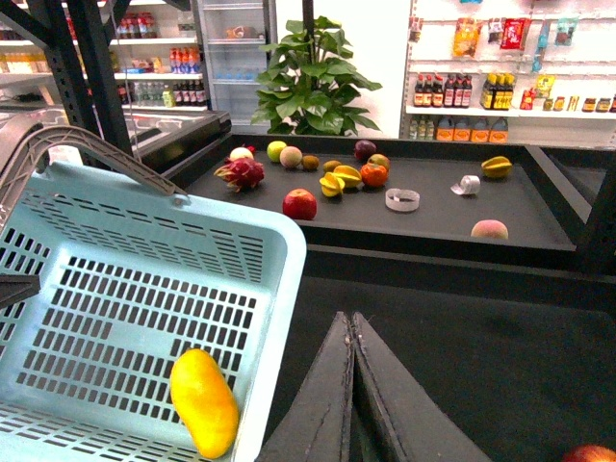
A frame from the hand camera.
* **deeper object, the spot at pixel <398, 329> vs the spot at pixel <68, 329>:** spot at pixel <398, 329>
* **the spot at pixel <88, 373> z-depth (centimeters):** 50
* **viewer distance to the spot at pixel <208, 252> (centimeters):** 46
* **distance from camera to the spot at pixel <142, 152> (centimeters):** 116
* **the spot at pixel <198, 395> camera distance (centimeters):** 43
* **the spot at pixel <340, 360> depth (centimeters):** 8
